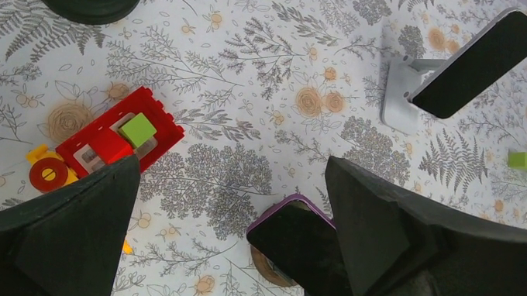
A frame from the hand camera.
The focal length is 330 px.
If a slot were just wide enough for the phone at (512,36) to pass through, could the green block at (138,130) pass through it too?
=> Yes.
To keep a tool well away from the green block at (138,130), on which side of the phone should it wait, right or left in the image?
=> Right.
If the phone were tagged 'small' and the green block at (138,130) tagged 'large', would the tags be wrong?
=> Yes.
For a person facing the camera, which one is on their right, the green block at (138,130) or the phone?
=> The green block.
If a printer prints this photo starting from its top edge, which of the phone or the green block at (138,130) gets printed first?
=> The phone.
